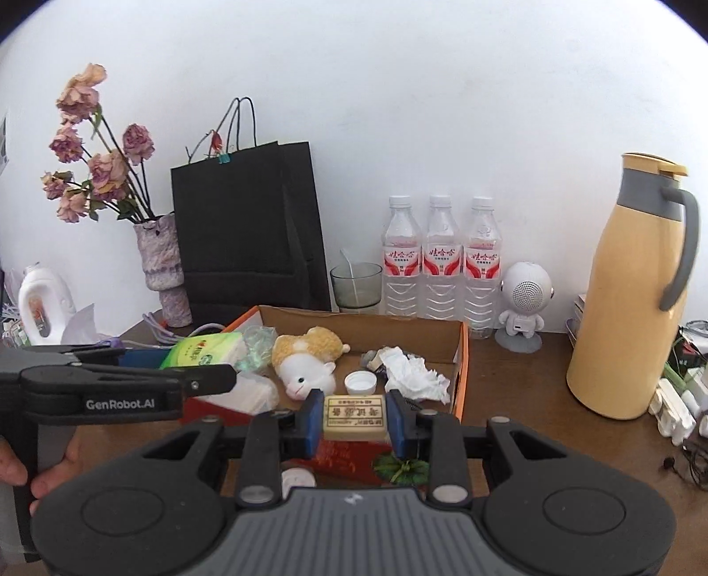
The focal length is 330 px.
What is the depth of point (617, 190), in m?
0.370
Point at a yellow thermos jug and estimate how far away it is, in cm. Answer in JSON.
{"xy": [629, 301], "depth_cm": 26.3}
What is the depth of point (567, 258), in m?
0.450
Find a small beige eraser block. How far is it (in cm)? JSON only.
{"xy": [354, 419], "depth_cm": 12.4}
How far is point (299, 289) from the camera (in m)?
0.498
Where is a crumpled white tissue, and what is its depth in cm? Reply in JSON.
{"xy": [414, 366], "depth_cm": 39.4}
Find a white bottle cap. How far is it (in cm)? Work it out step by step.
Location: (361, 382)
Edges: (344, 382), (376, 382)
Size in the image = 376 - 344 = 32 px
Actual size ≈ 4.1 cm
Depth = focal length · actual size / size in the image = 330 · 4.1 / 32 = 42.3 cm
